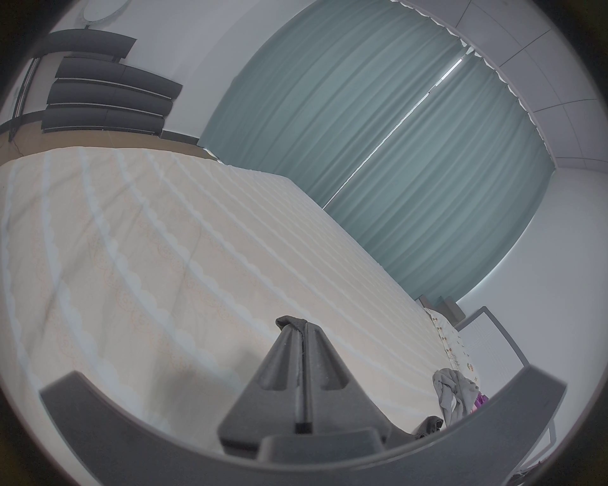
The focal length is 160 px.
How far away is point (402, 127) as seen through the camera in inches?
40.35

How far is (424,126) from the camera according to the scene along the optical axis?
964 millimetres

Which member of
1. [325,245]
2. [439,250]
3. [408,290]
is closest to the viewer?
[325,245]

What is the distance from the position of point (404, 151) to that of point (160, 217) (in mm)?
1523

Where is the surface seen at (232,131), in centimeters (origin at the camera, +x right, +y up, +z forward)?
(-72.6, 114.3, 139.7)

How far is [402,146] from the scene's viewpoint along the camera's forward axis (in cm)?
107.7

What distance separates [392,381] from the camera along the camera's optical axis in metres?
0.26

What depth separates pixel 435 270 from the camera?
1280 mm

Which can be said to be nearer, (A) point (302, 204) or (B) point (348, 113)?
(A) point (302, 204)

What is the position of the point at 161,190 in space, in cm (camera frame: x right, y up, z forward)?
(-25.6, 9.3, 23.0)

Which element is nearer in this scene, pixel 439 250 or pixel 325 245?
pixel 325 245

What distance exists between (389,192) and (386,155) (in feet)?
1.00

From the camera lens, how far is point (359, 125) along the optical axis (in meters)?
1.11

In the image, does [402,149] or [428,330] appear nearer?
[428,330]

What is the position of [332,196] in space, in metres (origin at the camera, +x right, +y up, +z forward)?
(0.244, 0.389, 1.350)

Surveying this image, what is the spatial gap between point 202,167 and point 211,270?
1.156 ft

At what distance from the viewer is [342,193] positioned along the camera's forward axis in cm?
132.0

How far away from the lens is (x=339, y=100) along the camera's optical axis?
1.08m

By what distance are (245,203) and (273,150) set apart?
47.43 inches

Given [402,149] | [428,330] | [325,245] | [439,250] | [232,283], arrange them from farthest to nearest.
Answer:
[439,250], [402,149], [428,330], [325,245], [232,283]

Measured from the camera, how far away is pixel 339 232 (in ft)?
3.09

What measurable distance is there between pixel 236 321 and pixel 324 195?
131.3 cm

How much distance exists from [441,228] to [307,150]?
1352 mm
